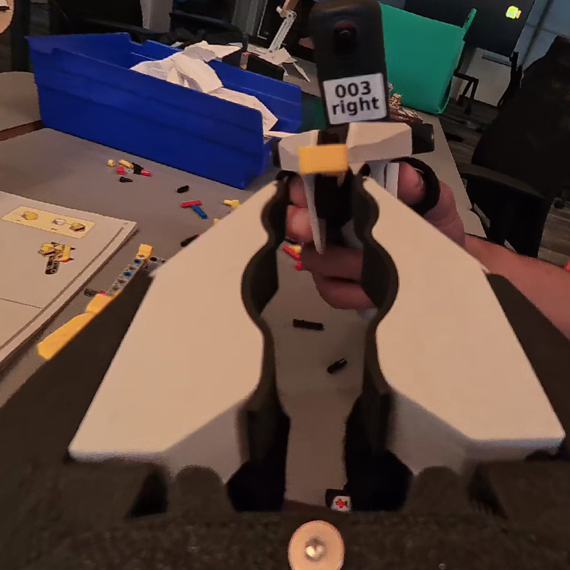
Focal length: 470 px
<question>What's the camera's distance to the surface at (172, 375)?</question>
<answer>about 7.8 cm</answer>
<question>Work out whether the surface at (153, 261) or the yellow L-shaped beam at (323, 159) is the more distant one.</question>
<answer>the surface at (153, 261)</answer>
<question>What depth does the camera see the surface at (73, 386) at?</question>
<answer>about 7.8 cm</answer>
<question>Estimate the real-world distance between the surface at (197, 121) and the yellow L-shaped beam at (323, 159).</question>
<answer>about 41.8 cm</answer>
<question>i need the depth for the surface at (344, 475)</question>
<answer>about 27.5 cm</answer>
